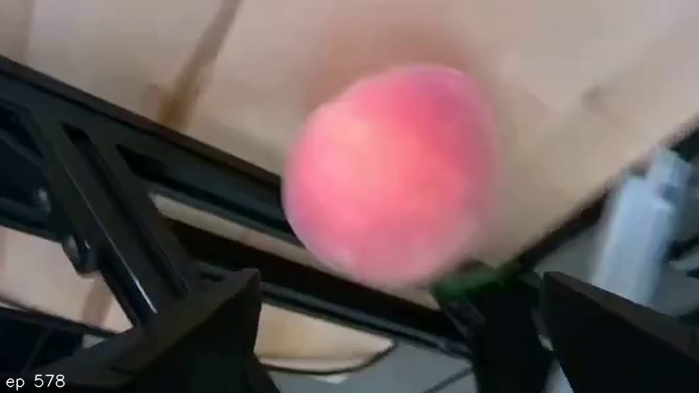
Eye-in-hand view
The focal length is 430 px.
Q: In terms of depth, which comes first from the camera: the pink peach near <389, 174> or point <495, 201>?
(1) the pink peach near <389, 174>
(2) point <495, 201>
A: 1
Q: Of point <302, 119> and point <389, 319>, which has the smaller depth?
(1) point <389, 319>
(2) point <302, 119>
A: 2
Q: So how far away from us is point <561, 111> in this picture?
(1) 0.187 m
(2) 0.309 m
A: 1
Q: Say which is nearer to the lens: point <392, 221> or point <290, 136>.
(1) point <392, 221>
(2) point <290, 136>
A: 1
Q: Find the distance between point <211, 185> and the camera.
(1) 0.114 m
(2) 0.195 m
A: 2
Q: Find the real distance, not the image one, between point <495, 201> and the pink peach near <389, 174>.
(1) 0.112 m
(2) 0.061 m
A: 1
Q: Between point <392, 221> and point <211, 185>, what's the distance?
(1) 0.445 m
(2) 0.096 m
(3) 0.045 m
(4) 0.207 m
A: 2
